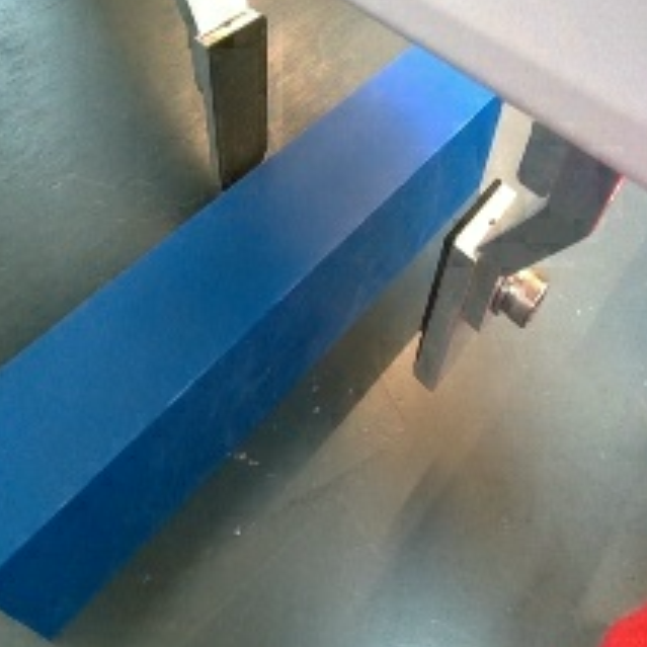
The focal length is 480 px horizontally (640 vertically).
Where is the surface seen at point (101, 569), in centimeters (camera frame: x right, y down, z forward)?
(-6.0, 5.0, 12.3)

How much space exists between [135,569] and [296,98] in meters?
0.150

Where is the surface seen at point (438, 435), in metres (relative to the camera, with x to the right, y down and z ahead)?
(0.037, 0.027, 0.154)

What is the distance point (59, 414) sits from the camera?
0.363ft

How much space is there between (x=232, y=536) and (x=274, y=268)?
0.195 feet

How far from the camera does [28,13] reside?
0.151m

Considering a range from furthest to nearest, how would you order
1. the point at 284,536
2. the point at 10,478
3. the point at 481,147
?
the point at 481,147 → the point at 284,536 → the point at 10,478

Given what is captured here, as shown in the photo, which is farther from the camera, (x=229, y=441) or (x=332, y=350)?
(x=332, y=350)

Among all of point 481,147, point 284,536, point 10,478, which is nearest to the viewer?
point 10,478

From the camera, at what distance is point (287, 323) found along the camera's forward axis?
0.138 meters

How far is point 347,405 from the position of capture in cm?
15.7

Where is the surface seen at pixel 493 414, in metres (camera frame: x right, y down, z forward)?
(0.056, 0.023, 0.158)

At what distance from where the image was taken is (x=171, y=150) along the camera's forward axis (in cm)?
17.4

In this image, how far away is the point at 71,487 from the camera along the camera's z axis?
0.102 meters

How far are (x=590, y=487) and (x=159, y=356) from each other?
0.130 meters

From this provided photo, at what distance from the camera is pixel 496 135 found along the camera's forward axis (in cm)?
22.9

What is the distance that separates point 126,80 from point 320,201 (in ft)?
0.264

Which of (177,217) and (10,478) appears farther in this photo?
(177,217)

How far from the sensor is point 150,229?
0.555 ft

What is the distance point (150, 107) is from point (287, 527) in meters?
0.121

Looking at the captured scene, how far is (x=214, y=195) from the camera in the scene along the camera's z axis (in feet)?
0.598

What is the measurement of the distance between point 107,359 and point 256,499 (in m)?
0.053

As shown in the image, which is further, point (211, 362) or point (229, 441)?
point (229, 441)
